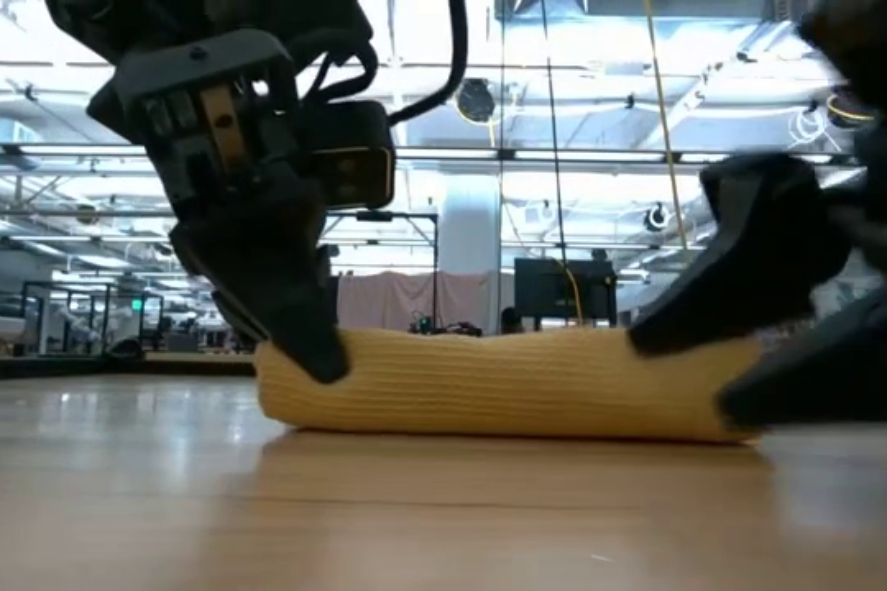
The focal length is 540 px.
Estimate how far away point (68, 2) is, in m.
0.272
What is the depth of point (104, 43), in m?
0.288
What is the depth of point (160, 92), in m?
0.164
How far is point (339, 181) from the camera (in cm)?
27.2
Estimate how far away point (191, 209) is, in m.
0.235
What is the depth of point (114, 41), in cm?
28.9
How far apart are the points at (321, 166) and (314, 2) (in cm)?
7.9
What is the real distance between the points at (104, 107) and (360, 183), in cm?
14.8
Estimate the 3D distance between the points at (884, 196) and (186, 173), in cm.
25.7
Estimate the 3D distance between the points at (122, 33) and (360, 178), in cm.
15.1
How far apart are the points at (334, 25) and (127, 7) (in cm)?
10.9
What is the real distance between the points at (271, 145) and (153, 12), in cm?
12.7
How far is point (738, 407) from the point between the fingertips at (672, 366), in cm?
3.2
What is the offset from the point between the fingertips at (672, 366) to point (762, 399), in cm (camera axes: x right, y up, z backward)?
0.7, -0.4, 3.4
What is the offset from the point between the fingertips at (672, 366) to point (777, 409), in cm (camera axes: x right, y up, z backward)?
1.0, -0.6, 3.4
